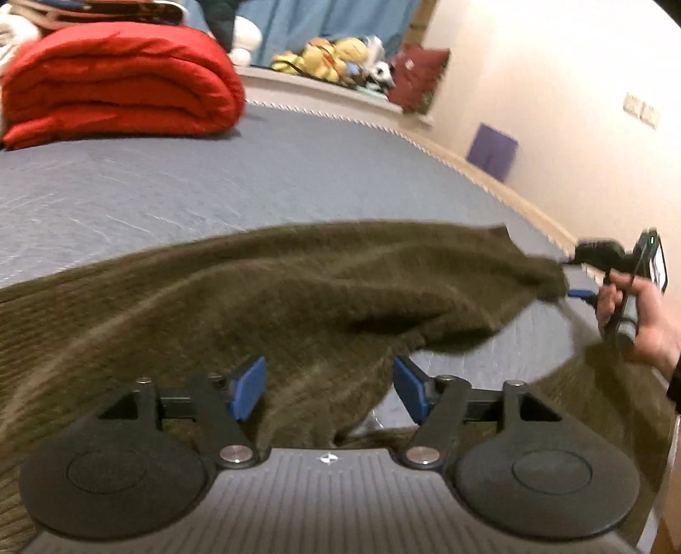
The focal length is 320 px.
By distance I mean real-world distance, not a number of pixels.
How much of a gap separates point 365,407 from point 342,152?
73.7 cm

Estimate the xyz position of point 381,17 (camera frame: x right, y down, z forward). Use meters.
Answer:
(0.309, -1.801, 1.521)

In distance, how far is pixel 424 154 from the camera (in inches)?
46.18

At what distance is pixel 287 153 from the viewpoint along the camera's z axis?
655 millimetres

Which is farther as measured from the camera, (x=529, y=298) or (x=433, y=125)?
(x=433, y=125)

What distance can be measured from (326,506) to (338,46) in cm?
166.6

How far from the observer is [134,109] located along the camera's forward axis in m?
0.493

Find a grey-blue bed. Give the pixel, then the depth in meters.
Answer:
(213, 192), 0.419 meters

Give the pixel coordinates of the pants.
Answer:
(298, 298)

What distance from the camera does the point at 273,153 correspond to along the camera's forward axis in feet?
2.081

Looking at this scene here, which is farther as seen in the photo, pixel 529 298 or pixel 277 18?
pixel 277 18

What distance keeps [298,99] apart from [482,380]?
126.5cm

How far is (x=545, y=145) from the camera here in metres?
1.109

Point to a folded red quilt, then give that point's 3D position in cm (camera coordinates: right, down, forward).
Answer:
(119, 81), at (-43.1, -41.6, 42.4)

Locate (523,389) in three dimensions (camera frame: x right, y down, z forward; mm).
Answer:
(61, 33, 87)

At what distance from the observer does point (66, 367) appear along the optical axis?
0.463 feet

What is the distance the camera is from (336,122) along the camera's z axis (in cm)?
117.1

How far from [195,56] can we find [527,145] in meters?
1.406

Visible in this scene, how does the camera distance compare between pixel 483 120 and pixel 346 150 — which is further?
pixel 483 120

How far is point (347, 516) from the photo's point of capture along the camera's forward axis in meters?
0.045
